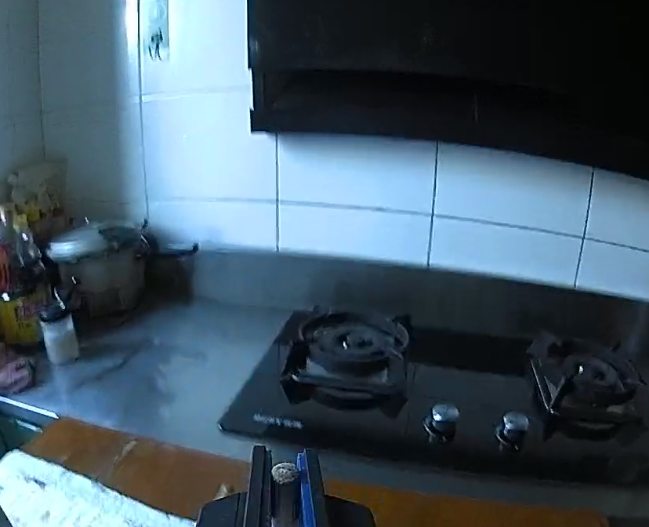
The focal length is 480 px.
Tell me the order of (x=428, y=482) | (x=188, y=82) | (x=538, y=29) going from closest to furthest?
(x=428, y=482) → (x=538, y=29) → (x=188, y=82)

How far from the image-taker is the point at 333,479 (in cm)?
56.4

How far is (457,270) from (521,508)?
22.17 inches

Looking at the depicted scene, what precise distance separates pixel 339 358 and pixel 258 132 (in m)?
0.517

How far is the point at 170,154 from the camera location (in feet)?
3.478

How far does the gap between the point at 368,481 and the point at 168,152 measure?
0.841 metres

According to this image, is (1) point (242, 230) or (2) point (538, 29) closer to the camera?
(2) point (538, 29)

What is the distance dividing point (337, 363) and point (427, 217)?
38.1 centimetres

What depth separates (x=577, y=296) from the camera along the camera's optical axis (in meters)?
0.925

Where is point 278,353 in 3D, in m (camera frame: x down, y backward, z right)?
(0.161, -0.858, -0.082)

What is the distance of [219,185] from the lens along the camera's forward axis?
105.8 centimetres

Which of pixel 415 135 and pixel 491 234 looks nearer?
pixel 415 135

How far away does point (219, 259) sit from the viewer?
1080 millimetres

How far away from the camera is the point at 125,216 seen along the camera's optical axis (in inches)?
44.61

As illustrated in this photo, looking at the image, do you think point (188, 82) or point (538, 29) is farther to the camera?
point (188, 82)

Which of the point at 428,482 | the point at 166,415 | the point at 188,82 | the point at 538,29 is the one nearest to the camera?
the point at 428,482

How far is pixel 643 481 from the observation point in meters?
0.541

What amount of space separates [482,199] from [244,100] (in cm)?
53.0

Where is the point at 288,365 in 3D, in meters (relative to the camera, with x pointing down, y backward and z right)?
(0.167, -0.776, -0.059)

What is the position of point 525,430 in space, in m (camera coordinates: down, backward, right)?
(0.228, -0.625, 0.296)

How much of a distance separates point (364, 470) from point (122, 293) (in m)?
0.666

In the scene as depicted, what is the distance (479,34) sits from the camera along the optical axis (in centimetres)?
76.2

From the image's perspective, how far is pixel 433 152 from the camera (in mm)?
938
